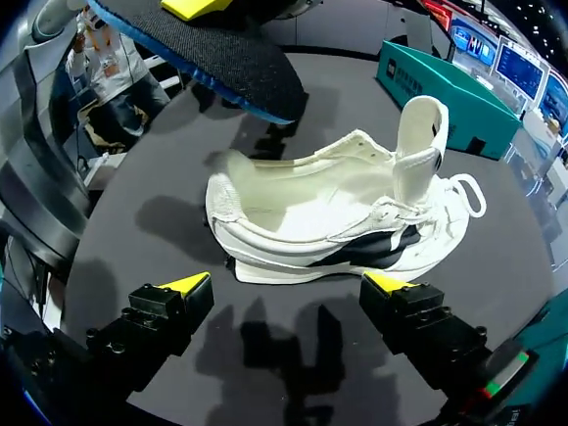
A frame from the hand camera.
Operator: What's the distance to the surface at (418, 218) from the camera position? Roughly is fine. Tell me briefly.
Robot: That's 13 cm.
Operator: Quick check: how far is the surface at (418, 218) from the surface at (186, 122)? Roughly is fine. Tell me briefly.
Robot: Roughly 44 cm in a straight line.
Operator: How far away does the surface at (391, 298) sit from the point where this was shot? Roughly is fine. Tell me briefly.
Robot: Its depth is about 8 cm.
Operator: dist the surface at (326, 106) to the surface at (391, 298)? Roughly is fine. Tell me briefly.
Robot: My estimate is 42 cm.
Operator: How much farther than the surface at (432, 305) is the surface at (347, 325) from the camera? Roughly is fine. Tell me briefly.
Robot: I'd say 11 cm.
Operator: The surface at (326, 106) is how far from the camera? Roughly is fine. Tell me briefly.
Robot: Approximately 40 cm.
